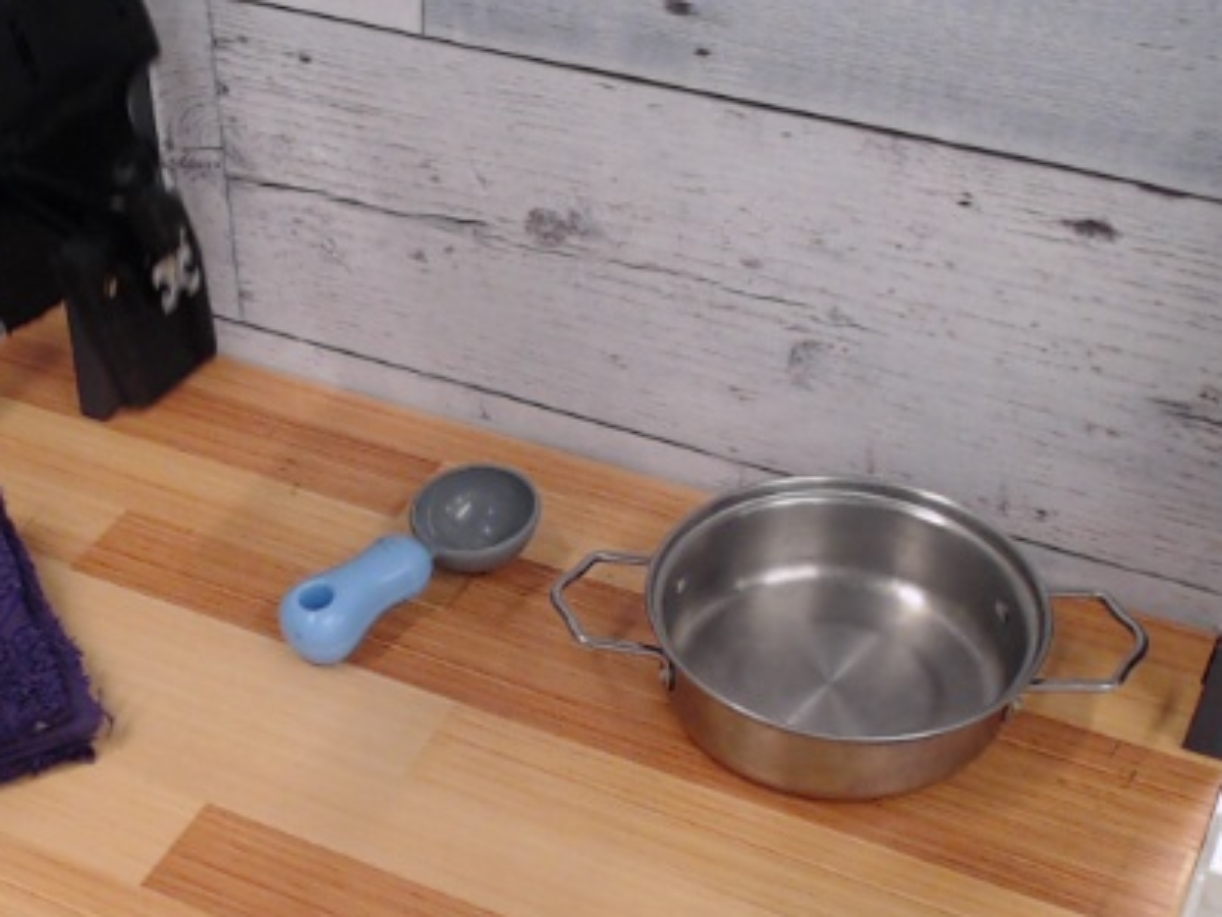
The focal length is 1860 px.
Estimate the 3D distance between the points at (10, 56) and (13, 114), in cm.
1.2
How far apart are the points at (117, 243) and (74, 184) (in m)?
0.015
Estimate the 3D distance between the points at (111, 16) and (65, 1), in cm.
1.2
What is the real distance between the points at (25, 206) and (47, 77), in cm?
3.6
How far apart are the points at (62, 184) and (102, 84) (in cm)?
3.1
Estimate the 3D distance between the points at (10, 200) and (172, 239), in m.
0.047
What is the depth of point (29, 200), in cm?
41.9
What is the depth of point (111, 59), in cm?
40.3
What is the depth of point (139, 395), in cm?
43.1
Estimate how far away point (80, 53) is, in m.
0.397
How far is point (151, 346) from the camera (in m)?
0.430
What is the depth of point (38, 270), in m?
0.468
